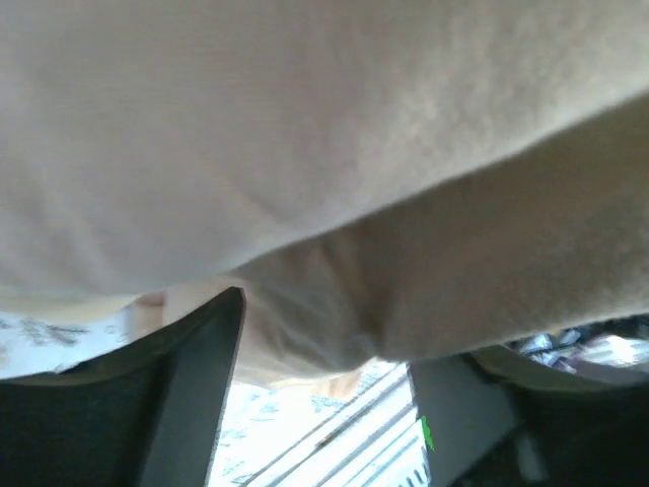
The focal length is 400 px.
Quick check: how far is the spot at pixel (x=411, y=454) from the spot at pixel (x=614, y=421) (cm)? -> 40.6 centimetres
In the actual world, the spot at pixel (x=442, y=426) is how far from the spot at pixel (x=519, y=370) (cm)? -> 3.3 centimetres
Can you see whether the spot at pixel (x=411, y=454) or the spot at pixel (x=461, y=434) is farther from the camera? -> The spot at pixel (x=411, y=454)
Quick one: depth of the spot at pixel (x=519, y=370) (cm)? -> 7.7 centimetres
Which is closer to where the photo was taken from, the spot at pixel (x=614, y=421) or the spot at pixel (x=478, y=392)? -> The spot at pixel (x=614, y=421)
